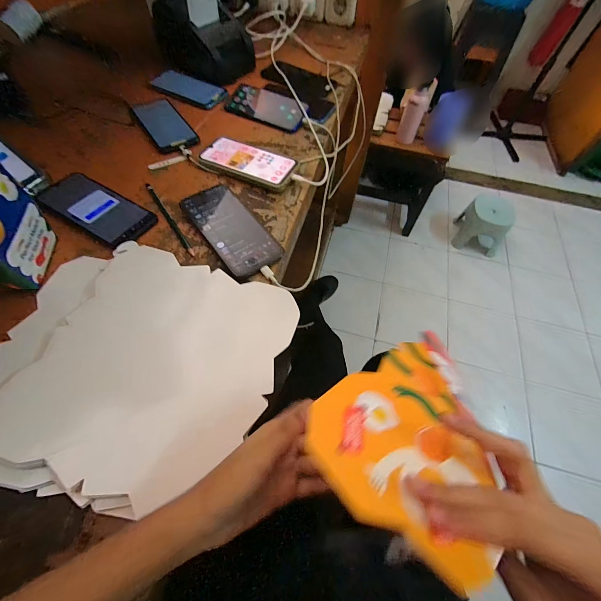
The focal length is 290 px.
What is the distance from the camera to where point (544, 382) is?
1.168 meters

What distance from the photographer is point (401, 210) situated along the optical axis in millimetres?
1610

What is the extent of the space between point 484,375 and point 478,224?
0.763m

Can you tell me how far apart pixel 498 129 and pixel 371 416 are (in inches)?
111.43

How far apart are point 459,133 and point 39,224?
2.627 m

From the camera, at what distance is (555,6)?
5.717 ft

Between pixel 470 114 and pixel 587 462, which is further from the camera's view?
pixel 470 114

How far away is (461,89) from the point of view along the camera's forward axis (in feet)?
6.569

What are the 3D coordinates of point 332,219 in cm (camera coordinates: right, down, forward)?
(15.3, -39.2, 138.5)

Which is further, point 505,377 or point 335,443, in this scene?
point 505,377

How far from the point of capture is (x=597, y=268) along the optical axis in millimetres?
1553

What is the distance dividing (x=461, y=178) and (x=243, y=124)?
1788mm

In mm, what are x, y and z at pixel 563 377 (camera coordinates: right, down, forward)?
(1089, 317, 1185)

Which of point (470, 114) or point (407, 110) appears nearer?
point (407, 110)

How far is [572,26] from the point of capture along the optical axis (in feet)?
5.695

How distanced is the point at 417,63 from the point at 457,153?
1.227 m

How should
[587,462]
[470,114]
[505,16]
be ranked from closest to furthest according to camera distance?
[587,462] < [505,16] < [470,114]

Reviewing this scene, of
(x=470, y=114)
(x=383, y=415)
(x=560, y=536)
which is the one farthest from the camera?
(x=470, y=114)

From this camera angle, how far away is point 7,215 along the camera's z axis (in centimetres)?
30.9

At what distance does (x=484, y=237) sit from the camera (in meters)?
1.469

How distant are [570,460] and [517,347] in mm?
434

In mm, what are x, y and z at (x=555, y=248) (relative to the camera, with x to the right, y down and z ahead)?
(1475, -299, 1656)

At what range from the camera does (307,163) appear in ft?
1.672
